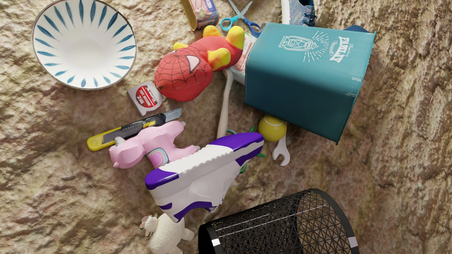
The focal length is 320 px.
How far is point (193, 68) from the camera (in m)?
0.627
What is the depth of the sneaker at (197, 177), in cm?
60.8
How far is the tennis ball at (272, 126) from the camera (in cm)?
75.1
